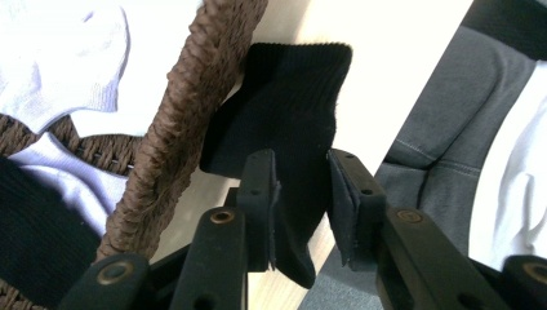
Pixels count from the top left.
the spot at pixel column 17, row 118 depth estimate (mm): 174
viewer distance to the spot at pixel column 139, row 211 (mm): 89
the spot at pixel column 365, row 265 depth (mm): 80
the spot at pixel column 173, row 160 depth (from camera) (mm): 102
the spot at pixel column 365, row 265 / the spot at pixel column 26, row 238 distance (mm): 208
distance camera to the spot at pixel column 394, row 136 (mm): 225
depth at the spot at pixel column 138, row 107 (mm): 171
